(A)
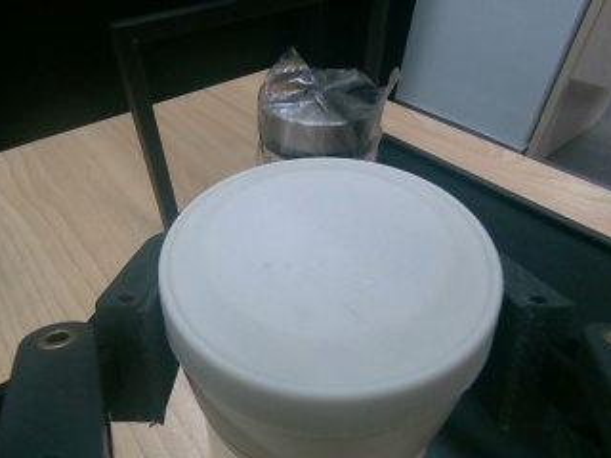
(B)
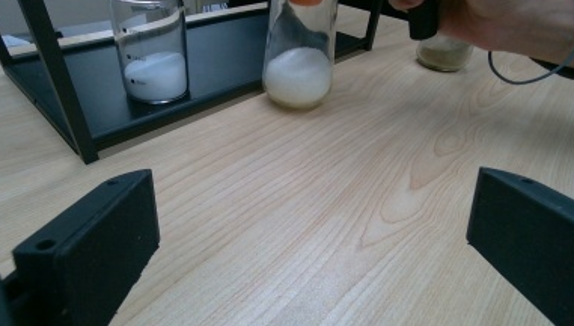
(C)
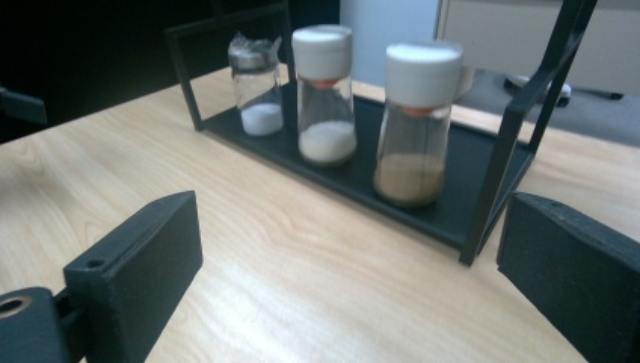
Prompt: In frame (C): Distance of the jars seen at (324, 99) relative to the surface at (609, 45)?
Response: About 1373 millimetres, straight-line.

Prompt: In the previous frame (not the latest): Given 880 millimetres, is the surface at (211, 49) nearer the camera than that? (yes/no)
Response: yes

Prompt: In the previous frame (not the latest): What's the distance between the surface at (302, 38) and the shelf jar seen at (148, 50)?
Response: Just about 123 millimetres.

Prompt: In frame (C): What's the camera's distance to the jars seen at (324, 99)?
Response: It's 310 millimetres away.

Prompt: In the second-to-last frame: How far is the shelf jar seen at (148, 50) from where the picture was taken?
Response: Estimated at 257 millimetres.

